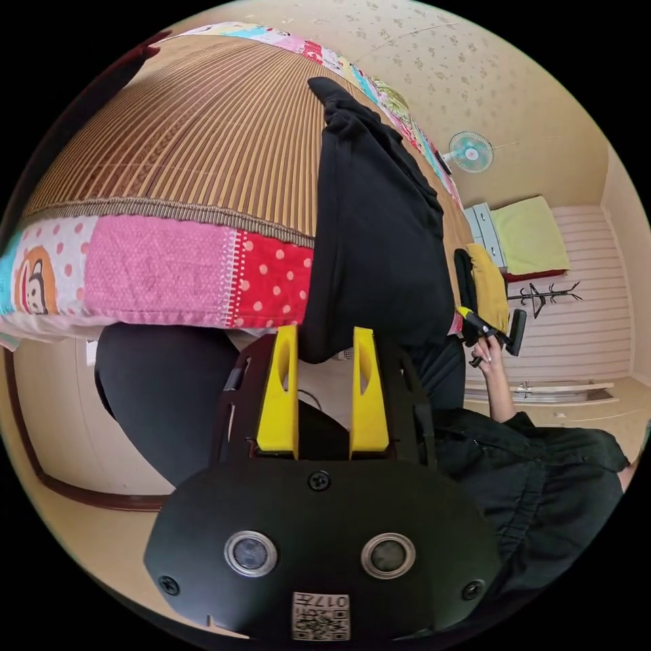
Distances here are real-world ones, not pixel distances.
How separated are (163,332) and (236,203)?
4.89 inches

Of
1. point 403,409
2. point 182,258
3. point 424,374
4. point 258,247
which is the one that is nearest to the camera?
point 403,409

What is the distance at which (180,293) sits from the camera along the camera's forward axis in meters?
0.116

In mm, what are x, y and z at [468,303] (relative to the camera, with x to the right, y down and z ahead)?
(537, -109, 608)

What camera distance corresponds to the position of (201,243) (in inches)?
4.65

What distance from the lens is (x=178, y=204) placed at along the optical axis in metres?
0.102

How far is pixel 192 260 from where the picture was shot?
116mm

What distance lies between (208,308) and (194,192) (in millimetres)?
102

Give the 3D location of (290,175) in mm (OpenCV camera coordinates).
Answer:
(-43, -177, 172)

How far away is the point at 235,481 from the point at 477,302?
31.92 inches

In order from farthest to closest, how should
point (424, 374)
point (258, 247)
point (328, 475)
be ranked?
point (424, 374), point (258, 247), point (328, 475)

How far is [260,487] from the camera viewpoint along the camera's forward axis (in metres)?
0.042

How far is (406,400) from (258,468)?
0.064 meters

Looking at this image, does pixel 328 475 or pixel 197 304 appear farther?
pixel 197 304

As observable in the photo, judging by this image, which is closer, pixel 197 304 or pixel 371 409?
pixel 371 409

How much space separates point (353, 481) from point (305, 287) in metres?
0.174

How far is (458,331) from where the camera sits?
0.626 meters

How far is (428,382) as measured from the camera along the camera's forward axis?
0.542m

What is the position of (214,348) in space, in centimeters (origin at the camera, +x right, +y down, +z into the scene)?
(-10.0, 1.5, 15.1)

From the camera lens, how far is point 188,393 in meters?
0.116

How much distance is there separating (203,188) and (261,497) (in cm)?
20.4

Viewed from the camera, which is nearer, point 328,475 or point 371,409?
point 328,475

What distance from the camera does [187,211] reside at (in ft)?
0.353
